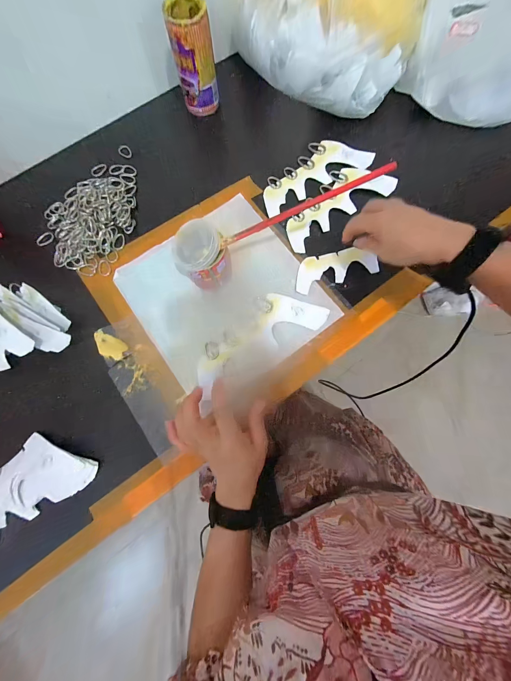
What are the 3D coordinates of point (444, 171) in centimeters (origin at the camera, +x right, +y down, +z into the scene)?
(37.7, -33.8, 49.4)

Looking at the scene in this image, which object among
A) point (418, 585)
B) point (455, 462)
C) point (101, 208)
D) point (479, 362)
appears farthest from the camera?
point (479, 362)

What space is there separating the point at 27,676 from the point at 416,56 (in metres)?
2.334

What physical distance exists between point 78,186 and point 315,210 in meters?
0.409

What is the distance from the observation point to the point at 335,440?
0.426 meters

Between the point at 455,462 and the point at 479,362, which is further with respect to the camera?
the point at 479,362

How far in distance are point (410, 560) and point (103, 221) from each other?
22.14 inches

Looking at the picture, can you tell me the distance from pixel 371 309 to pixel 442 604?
0.313m

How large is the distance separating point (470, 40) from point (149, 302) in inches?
26.38

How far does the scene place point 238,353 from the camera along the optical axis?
1.199 feet

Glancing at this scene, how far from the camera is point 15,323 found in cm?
34.6

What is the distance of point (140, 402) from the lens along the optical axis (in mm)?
357

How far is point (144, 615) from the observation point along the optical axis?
1287mm

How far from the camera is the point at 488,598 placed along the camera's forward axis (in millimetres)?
145

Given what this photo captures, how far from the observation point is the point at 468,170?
48.6 cm

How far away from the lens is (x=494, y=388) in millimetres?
1076

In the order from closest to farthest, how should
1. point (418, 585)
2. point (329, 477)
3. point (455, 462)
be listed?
point (418, 585) < point (329, 477) < point (455, 462)

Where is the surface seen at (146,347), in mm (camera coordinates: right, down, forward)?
(-166, 10, 374)

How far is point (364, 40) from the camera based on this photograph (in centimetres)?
36.6

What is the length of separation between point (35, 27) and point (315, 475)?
1.180 metres

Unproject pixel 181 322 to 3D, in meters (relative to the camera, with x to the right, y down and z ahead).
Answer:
(-0.113, -0.028, 0.378)

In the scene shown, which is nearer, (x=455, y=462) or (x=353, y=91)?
(x=353, y=91)

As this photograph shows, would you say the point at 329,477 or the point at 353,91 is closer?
the point at 329,477
